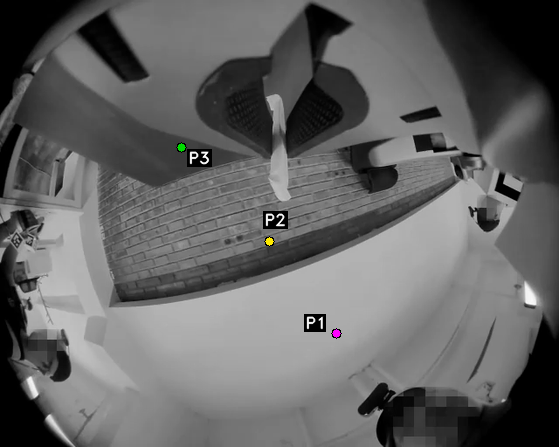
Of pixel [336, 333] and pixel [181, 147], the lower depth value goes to pixel [181, 147].
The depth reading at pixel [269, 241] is 72.2 cm.
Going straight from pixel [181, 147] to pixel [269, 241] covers 61.0 cm.
